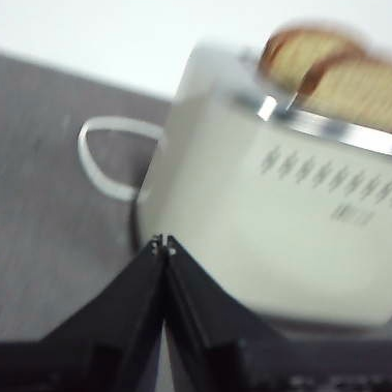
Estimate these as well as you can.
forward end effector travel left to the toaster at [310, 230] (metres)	0.187
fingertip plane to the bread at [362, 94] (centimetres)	21.0
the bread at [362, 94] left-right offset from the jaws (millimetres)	140 right
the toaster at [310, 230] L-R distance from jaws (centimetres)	10.8 right
